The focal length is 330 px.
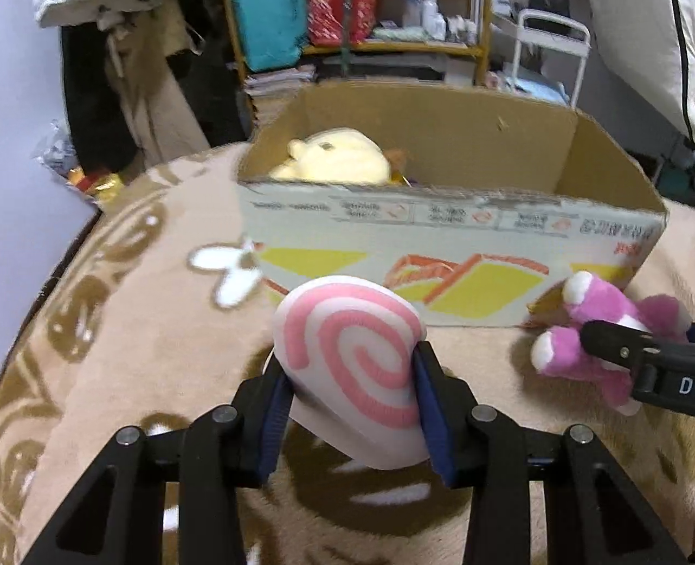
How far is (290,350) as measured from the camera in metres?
0.109

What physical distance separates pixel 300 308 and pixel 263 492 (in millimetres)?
122

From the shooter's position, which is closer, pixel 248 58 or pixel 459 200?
pixel 459 200

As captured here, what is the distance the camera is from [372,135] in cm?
25.4

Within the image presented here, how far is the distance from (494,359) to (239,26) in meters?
0.918

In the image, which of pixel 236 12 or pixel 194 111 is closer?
pixel 236 12

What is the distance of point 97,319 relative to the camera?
0.242 metres

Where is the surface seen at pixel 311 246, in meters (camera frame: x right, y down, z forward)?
(-0.018, -0.018, 0.166)

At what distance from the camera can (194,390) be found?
195 millimetres

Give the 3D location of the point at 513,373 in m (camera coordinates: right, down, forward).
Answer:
(0.106, 0.060, 0.191)

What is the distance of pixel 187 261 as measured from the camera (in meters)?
0.267

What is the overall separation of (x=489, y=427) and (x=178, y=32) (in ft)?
3.463

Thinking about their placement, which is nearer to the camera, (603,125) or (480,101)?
(480,101)

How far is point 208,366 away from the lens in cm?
20.4

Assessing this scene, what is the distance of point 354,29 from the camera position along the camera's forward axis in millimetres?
671

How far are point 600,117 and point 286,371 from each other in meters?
1.486

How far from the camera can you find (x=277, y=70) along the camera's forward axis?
766 millimetres
